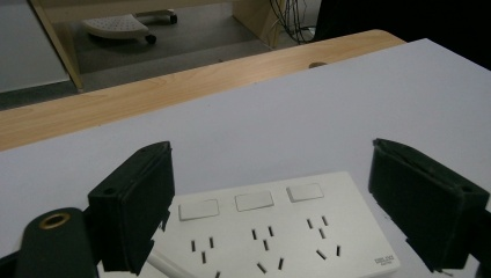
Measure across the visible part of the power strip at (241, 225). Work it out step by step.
Actual span ≈ 16.1 cm
Opposite edges: (167, 225), (376, 225)
Span in the image = 376 − 167 = 209 px
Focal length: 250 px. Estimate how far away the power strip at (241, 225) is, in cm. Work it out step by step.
Depth = focal length × actual span / span in the image = 250 × 16.1 / 209 = 19.3 cm
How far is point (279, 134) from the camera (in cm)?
28.8
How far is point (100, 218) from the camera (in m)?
0.063
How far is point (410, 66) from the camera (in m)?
0.418
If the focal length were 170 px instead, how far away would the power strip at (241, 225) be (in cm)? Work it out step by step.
Depth = focal length × actual span / span in the image = 170 × 16.1 / 209 = 13.1 cm
